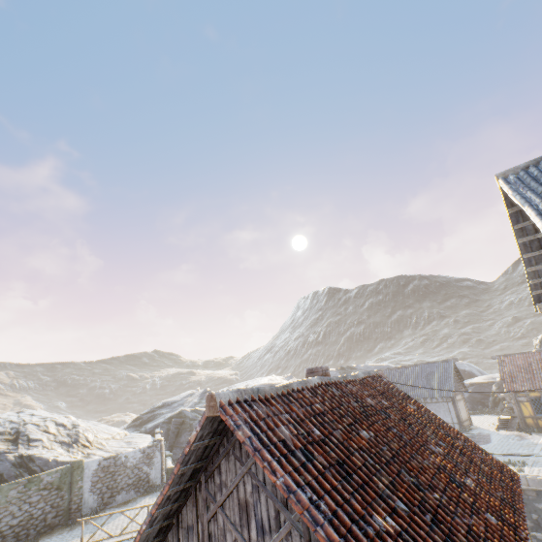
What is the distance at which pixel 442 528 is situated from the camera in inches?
170

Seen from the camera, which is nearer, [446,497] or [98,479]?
[446,497]

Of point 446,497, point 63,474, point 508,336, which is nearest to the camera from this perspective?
point 446,497

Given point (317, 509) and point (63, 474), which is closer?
point (317, 509)

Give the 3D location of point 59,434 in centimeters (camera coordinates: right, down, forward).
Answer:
(-1782, 1389, 2482)

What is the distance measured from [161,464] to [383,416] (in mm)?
21506

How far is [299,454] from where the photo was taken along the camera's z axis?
14.0 ft

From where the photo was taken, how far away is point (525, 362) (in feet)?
86.2

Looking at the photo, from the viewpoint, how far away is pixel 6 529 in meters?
14.6

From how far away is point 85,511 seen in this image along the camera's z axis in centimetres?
1749

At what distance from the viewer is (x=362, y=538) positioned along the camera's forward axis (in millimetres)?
3408

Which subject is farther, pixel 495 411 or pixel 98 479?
pixel 495 411

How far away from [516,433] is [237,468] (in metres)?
28.8

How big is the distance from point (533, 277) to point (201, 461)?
905 cm

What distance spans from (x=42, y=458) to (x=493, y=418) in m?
38.6

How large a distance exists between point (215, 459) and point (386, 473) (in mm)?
2852

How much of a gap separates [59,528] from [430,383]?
30152mm

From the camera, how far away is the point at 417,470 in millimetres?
5566

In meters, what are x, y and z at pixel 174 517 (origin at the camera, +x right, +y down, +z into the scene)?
(-1.76, 4.47, 5.31)

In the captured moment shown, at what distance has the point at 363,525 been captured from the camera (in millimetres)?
3600

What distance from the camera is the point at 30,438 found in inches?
891

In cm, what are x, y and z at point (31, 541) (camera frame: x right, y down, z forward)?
(-1204, 1363, 1448)

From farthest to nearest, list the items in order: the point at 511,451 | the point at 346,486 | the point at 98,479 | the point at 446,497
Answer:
the point at 511,451
the point at 98,479
the point at 446,497
the point at 346,486
